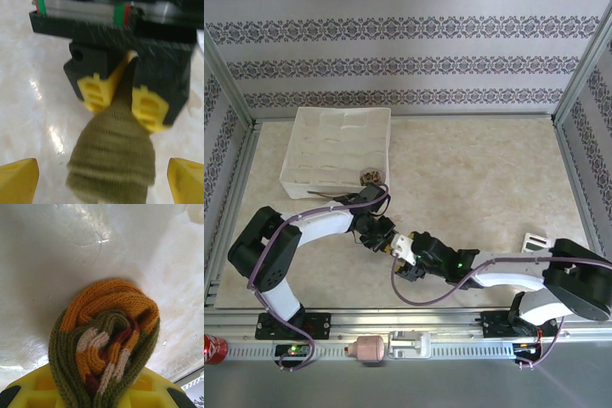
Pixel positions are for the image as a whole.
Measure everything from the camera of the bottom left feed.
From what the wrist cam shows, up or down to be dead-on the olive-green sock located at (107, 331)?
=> Up.
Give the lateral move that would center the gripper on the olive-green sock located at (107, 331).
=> Right by 0.006 m.
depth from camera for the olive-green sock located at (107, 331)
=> Around 0.070 m.
